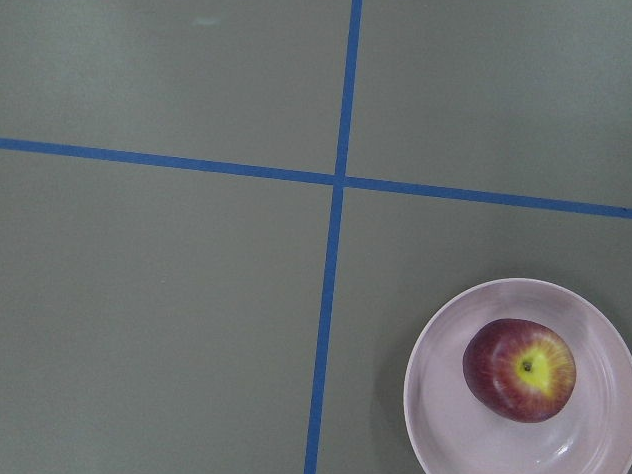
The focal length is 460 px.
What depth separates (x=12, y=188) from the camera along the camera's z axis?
0.419m

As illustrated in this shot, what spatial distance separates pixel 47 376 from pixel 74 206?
15.0cm

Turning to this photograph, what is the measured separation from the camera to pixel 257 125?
0.434 m

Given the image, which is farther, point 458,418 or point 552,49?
point 552,49

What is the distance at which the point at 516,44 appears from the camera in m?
0.452

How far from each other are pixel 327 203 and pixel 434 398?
195 millimetres

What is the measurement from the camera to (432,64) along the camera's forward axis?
44.7cm

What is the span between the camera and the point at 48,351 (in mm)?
402

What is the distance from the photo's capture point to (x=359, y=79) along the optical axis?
1.453 feet

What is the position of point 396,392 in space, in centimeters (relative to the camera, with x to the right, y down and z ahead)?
(7.0, 13.6, 40.5)

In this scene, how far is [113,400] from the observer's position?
398 mm

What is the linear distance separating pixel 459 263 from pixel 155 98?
1.050 ft

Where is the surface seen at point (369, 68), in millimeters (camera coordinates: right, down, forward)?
(51, -161, 444)

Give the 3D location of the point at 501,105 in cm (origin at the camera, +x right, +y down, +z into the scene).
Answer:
(17.7, -12.6, 44.3)

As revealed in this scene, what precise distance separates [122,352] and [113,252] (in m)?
0.088

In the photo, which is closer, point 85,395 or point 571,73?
point 85,395

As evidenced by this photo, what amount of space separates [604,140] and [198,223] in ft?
1.281

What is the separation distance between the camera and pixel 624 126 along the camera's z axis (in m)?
0.444

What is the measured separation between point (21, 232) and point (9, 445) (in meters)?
0.183

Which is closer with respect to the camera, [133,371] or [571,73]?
[133,371]

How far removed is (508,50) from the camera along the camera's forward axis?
0.451 meters
